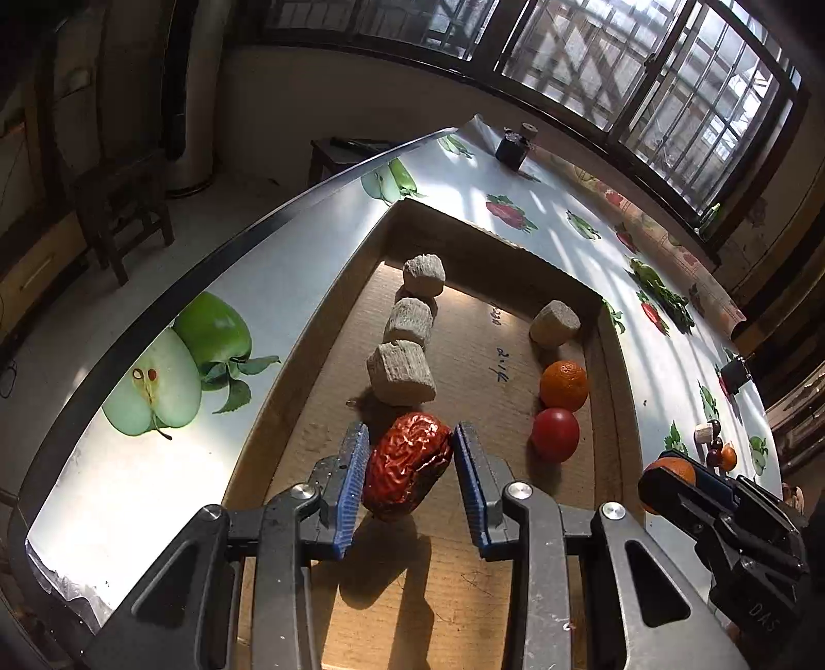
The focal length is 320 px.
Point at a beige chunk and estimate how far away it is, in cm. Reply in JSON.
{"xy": [396, 366], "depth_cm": 14.7}
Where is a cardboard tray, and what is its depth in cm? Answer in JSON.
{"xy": [413, 596], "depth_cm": 11.1}
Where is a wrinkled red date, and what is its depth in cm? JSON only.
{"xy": [413, 452], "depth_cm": 10.2}
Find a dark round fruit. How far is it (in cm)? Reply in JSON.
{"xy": [554, 436], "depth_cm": 15.8}
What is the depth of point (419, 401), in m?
0.158
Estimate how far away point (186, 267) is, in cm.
103.5
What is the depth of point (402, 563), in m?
0.120
